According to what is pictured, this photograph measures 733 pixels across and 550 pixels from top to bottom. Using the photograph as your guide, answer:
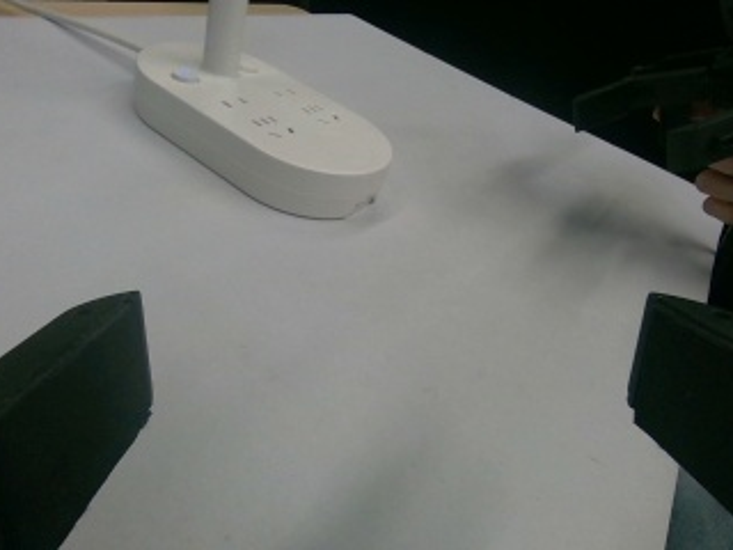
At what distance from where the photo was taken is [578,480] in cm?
20.1

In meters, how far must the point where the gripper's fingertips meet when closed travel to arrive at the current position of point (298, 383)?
0.092

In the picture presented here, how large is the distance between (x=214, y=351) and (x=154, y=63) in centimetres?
20.4

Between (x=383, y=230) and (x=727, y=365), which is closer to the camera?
(x=727, y=365)

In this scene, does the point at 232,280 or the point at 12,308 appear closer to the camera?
the point at 12,308

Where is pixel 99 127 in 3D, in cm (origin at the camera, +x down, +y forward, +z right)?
(-8.6, 28.2, -15.6)

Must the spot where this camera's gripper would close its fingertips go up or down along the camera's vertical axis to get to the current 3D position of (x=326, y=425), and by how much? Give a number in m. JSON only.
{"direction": "down", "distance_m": 0.048}

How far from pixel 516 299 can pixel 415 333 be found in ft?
0.256

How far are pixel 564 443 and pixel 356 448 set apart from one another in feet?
0.309

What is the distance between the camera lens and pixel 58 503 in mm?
62

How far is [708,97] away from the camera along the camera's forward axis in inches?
12.47

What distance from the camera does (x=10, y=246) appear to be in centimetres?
19.8

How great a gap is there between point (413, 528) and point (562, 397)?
0.105 meters

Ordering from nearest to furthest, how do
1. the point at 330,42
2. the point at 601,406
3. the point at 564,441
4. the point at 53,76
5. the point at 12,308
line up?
the point at 12,308 → the point at 564,441 → the point at 601,406 → the point at 53,76 → the point at 330,42

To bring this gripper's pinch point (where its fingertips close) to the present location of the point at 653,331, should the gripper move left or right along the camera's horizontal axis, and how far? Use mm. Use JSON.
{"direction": "right", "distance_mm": 43}

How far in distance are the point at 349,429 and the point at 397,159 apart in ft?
0.766

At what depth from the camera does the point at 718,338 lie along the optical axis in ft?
0.244

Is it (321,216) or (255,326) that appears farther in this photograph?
(321,216)

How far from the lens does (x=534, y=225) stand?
1.168ft

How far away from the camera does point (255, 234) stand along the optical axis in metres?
0.253

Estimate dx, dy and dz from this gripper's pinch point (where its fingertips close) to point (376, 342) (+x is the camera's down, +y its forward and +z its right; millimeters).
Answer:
(23, 109, 0)

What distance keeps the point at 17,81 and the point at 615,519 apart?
387mm

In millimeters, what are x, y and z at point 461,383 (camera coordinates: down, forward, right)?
(48, 221, 41)

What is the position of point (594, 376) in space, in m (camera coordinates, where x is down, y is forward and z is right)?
(0.051, 0.253, 0.113)

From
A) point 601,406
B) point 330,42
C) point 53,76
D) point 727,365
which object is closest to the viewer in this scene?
point 727,365

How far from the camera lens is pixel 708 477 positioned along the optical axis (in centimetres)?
7.6

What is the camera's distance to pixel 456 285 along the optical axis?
27.4cm
